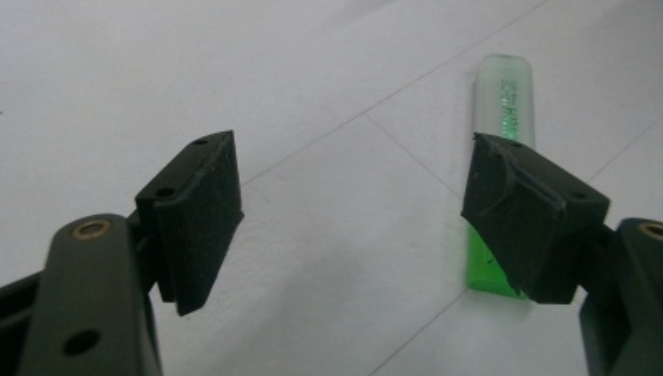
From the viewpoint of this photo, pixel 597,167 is 16 cm away.
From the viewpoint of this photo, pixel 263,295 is 14 cm away.
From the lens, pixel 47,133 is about 19 cm away.
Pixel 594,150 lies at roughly 16 cm from the camera.
